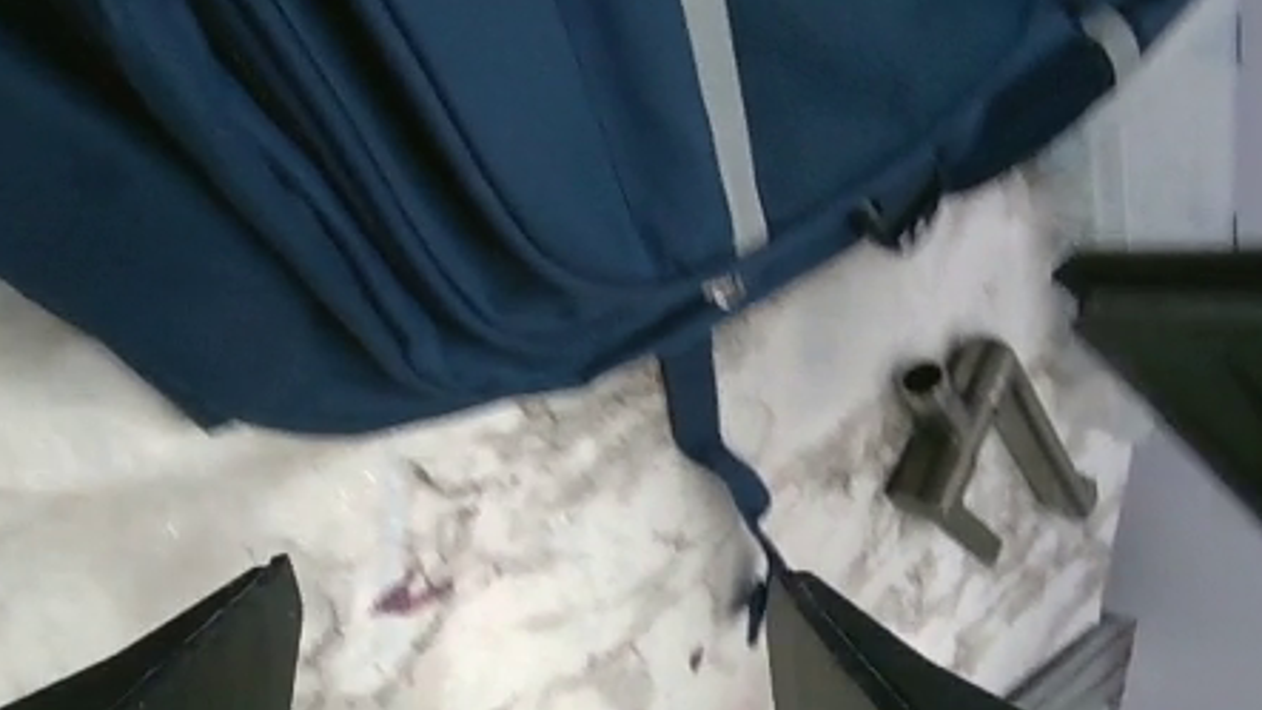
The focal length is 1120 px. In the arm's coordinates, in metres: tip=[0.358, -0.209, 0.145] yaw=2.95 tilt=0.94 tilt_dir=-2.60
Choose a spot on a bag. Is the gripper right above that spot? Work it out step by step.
Bag: pixel (374, 41)
Where the gripper would land: (111, 415)
Error right in the picture ≈ 0.023 m
Error up in the picture ≈ 0.073 m
Picture right, in the arm's axes = (cos(yaw), sin(yaw)) = (cos(2.95), sin(2.95)) = (-0.982, 0.190)
Picture up, in the arm's axes = (-sin(yaw), cos(yaw)) = (-0.190, -0.982)
Move = error right * picture right + error up * picture up = 0.023 * (-0.982, 0.190) + 0.073 * (-0.190, -0.982) = (-0.036, -0.067) m
Goal = tip + move = (0.358, -0.209) + (-0.036, -0.067) = (0.322, -0.276) m
Distance to move = sqrt((-0.036)^2 + (-0.067)^2) = 0.076 m
Lined up (within 0.02 m)? 0.076 >= 0.02, so no
